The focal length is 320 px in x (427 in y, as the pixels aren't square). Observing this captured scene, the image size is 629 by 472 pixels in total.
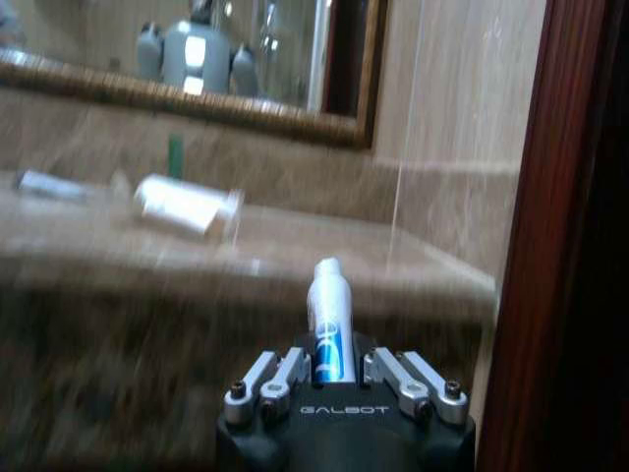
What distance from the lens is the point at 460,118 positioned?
1.807 feet

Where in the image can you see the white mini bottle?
(326,321)

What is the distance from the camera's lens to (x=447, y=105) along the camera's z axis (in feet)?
1.844
